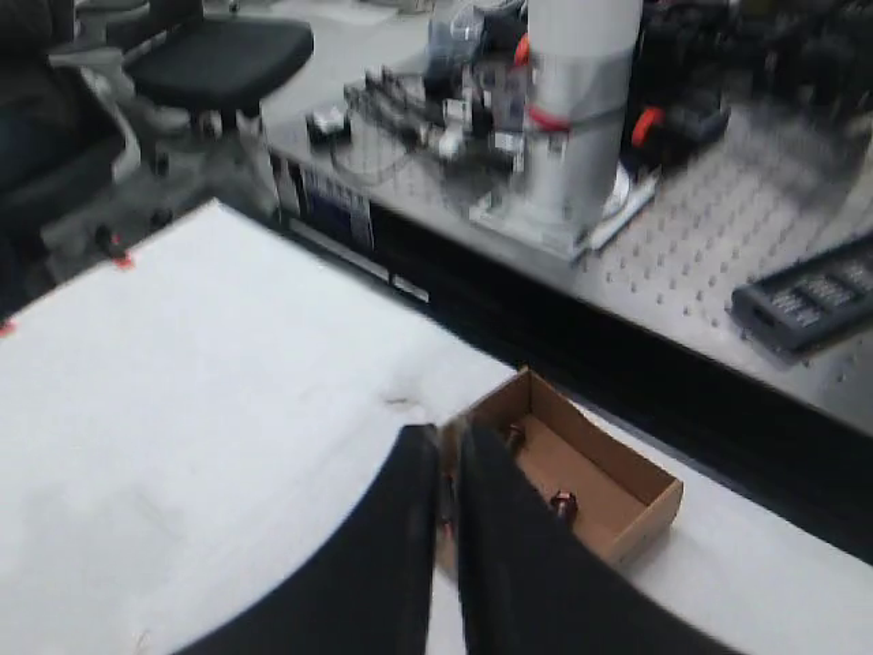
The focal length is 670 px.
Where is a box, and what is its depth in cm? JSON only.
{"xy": [629, 498], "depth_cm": 54.3}
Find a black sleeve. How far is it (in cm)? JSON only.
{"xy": [32, 33], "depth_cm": 178.9}
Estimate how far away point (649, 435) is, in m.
0.607
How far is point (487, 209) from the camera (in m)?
0.767
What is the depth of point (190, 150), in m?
2.384
